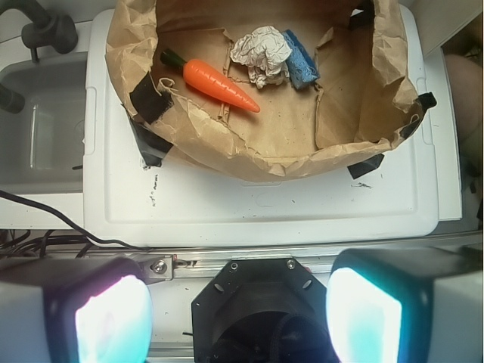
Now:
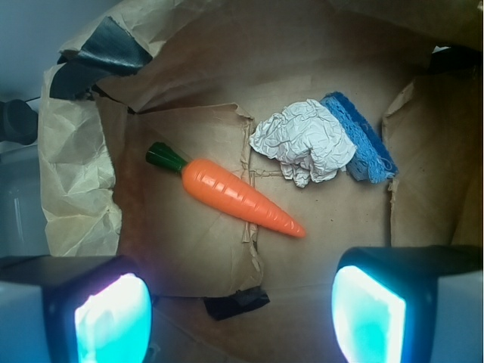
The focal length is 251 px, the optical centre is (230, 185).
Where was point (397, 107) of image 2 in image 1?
[323, 42]
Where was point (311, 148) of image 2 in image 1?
[266, 49]
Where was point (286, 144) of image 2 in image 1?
[252, 51]
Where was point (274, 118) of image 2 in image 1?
[247, 37]
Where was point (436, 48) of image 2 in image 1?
[354, 11]
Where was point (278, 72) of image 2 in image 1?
[253, 18]
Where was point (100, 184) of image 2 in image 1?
[149, 23]
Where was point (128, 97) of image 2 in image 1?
[157, 12]
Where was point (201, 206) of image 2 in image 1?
[192, 96]
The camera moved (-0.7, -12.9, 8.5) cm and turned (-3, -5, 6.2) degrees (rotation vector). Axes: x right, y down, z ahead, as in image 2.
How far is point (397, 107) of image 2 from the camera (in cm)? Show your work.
Same point in image 1: (323, 42)
Lens distortion: too large to triangulate
Estimated depth ≈ 16.4 cm
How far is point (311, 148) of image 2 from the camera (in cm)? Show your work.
Same point in image 1: (266, 49)
Lens distortion: small
Without the rotation = (266, 49) rotated by (3, 5, -6.2) degrees = (274, 25)
Parallax in y = 25 − 148 = -123 px
Pixels from centre = 25 − 185 = -160 px
Depth = (focal length × move down − pixels from centre × move ahead) / parallax = (251 × (-12.9) − (-160) × 8.5) / (-123) = (-3237.9 − (-1360)) / (-123) = -1877.9 / (-123) = 15.3 cm
